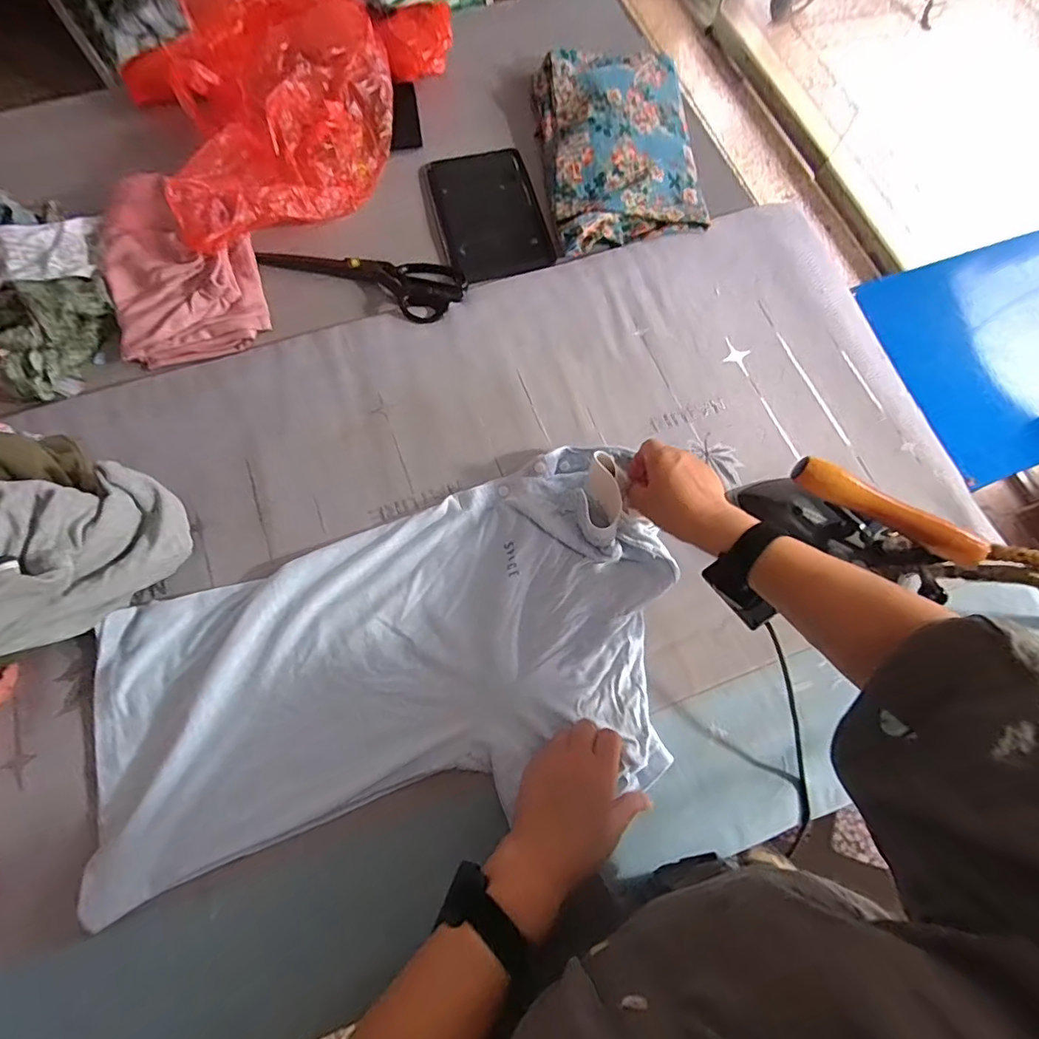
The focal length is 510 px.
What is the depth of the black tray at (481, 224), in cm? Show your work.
Edge pixels: (471, 155), (506, 278)
True span across the line of sight ≈ 18.3 cm
Span in the image = sqrt((506 - 471)^2 + (278 - 155)^2) = 128 px
Distance from the camera = focal length * true span / span in the image = 510 * 18.3 / 128 = 72.9 cm
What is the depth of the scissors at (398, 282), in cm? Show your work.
Edge pixels: (257, 263), (465, 279)
True span across the line of sight ≈ 27.6 cm
Span in the image = sqrt((465 - 257)^2 + (279 - 263)^2) = 209 px
Distance from the camera = focal length * true span / span in the image = 510 * 27.6 / 209 = 67.3 cm
